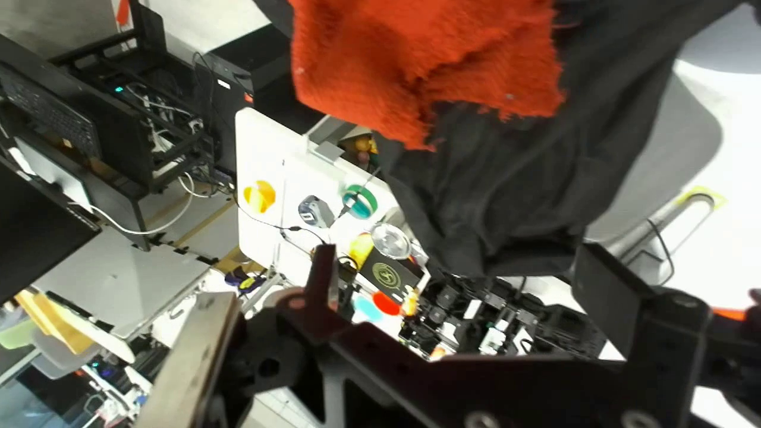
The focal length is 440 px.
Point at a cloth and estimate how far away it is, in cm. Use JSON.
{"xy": [392, 55], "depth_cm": 25.2}
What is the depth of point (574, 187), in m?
0.332
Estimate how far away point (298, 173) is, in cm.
102.1
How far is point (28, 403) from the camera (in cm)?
440.0
